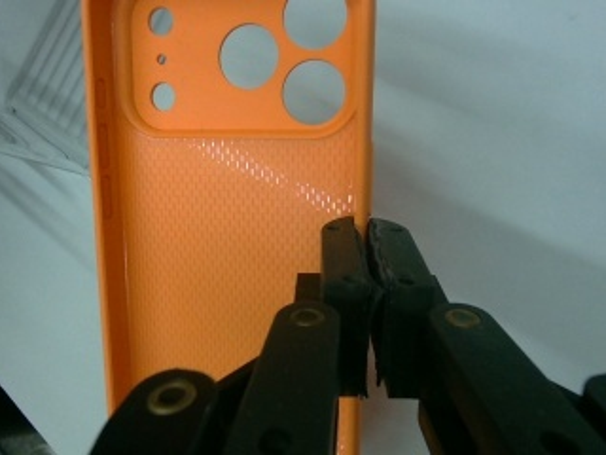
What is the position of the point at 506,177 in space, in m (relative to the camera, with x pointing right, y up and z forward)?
(0.068, 0.017, 0.133)

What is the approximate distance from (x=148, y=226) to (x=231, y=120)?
38mm

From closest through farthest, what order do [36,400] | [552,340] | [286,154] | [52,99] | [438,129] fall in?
[286,154] → [552,340] → [438,129] → [36,400] → [52,99]

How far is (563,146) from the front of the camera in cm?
12.7

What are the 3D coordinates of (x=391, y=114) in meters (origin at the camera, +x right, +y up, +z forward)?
(0.033, 0.042, 0.152)

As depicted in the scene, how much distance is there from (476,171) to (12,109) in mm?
246

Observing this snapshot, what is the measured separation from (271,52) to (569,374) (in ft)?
0.531

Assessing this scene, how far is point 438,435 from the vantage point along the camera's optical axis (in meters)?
0.065

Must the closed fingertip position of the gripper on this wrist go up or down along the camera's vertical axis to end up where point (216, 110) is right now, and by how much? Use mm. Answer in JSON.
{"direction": "up", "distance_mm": 35}

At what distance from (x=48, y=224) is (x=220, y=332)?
149mm

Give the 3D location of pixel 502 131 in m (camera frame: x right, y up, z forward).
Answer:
(0.068, 0.032, 0.135)

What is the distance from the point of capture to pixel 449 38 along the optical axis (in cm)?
14.7

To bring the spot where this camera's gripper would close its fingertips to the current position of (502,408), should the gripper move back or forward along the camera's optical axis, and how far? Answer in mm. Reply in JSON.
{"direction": "back", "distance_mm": 63}

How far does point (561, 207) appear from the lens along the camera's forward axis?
4.93 inches

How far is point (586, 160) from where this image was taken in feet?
0.407

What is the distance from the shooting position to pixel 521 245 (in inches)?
5.06

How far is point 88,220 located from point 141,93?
0.122 m

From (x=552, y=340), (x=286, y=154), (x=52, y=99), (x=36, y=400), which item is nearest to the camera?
(x=286, y=154)

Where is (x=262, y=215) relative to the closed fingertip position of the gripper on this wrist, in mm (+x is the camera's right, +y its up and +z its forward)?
(-25, 9, -9)

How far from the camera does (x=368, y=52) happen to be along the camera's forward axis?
8.2 cm

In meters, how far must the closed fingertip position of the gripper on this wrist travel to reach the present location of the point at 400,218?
0.040

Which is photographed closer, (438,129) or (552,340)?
(552,340)

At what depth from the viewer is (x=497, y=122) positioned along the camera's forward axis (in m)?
0.136

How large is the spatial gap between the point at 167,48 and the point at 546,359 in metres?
0.138

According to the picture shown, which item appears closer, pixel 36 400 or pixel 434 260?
pixel 434 260

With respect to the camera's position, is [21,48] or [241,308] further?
[21,48]

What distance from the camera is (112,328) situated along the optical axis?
11.5 centimetres
